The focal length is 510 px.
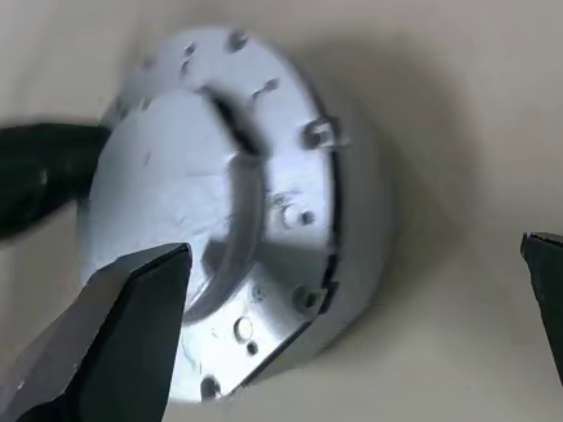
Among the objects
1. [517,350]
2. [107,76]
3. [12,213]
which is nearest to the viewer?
[517,350]

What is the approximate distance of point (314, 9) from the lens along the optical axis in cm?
14.4

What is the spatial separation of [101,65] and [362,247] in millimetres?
147

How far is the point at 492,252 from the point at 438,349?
0.03 meters

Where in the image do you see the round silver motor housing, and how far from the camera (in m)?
(349, 213), 0.110 m

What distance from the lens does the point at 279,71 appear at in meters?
0.11

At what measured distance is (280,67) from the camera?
4.48 inches

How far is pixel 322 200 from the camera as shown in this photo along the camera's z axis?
0.11 m

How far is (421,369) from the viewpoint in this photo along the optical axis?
0.399 feet

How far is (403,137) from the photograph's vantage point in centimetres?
12.7

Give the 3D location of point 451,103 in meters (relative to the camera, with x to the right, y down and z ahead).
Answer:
(0.041, -0.026, 0.120)

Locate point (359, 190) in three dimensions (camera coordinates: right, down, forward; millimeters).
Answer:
(18, -5, 113)

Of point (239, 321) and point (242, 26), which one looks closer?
point (239, 321)

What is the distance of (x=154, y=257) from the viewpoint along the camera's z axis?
0.09m

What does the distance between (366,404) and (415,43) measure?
0.09 meters

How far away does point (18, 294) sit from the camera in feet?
0.79

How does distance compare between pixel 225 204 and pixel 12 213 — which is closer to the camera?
pixel 225 204

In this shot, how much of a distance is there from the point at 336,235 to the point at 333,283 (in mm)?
11
